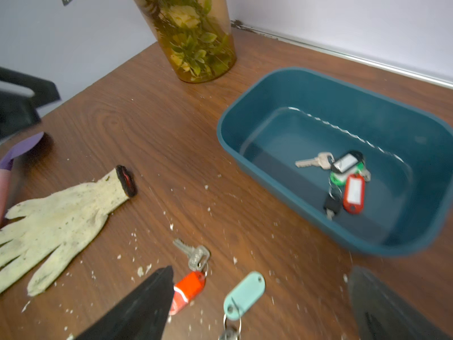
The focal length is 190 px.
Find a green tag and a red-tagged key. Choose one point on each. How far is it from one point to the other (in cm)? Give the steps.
Green tag: at (247, 292), depth ≈ 20.7 cm
Red-tagged key: at (189, 287), depth ≈ 21.5 cm
Offset across the image ≈ 6.6 cm
Depth offset = 21.5 − 20.7 = 0.8 cm
Straight-line distance = √(offset across the image² + depth offset²) = √(6.6² + 0.8²) = 6.6 cm
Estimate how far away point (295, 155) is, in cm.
28.8
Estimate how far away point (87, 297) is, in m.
0.234
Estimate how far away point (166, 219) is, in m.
0.271
